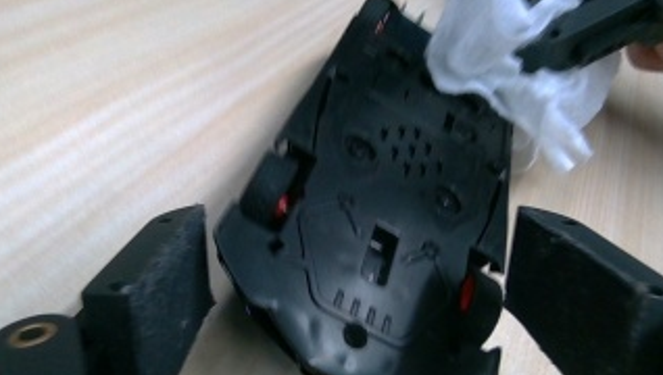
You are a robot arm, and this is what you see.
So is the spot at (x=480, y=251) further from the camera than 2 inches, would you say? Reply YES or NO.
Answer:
YES
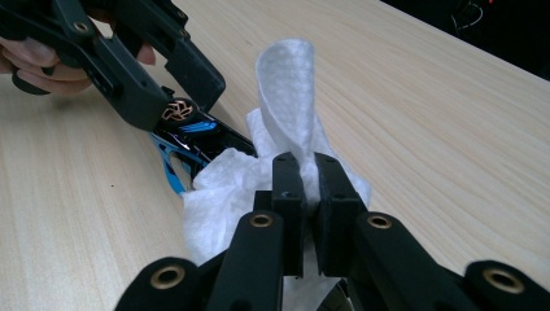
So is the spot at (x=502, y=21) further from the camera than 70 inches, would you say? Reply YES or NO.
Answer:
NO
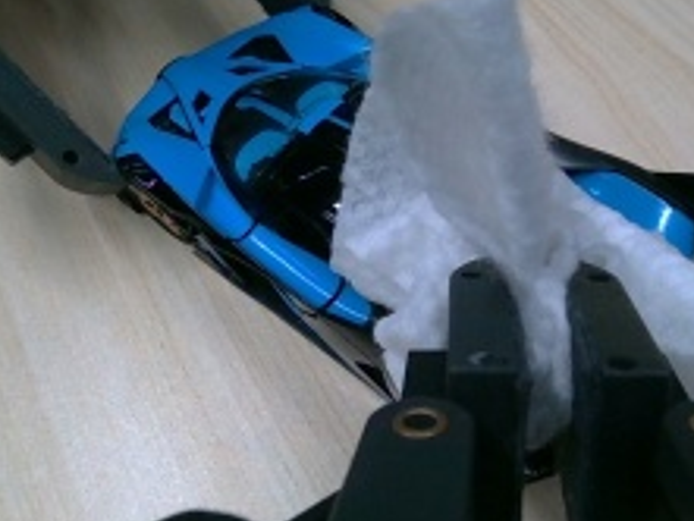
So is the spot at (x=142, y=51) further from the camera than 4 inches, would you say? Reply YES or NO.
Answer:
YES
